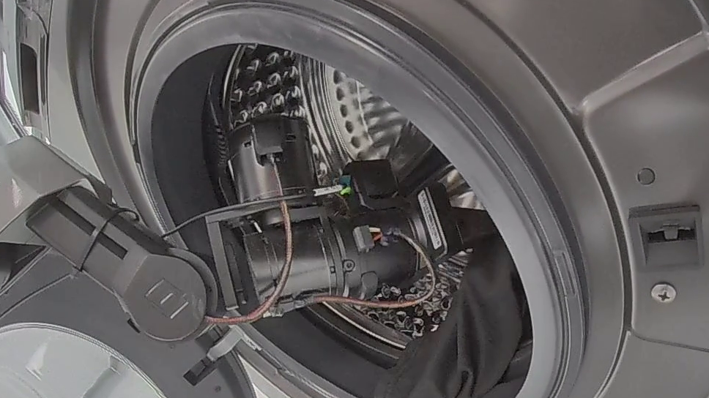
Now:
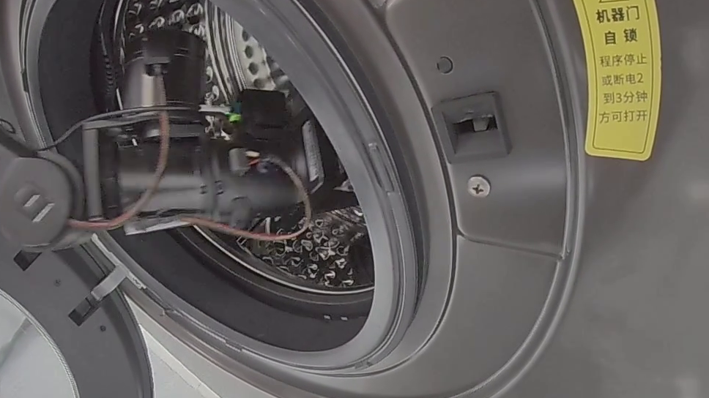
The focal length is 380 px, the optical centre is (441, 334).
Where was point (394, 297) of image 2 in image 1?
[550, 384]
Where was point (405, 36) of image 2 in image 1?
[603, 144]
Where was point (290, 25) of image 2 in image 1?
[467, 122]
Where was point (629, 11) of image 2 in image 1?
out of view
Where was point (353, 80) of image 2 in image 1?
[539, 184]
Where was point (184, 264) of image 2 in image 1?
[299, 327]
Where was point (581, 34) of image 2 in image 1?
out of view
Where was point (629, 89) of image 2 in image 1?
out of view
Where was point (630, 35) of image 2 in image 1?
out of view
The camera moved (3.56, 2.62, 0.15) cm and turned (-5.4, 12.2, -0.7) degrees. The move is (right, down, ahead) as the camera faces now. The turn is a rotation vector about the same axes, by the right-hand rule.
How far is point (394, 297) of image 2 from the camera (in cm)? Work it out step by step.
Match in image 1: (550, 384)
Lens distortion: small
Without the rotation = (550, 384) rotated by (5.4, -12.2, 0.7) degrees = (465, 347)
Disparity in x = 465 − 394 = 71 px
Pixels from centre = 465 − 441 = 24 px
Depth = (focal length × move right − pixels from centre × move ahead) ÷ disparity = (380 × 3.56 − 24 × 0.15) ÷ 71 = (1352.8 − 3.6) ÷ 71 = 1349.2 ÷ 71 = 19.0 cm
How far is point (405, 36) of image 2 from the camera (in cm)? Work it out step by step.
Match in image 1: (603, 144)
Lens distortion: too large to triangulate
Depth ≈ 9.4 cm
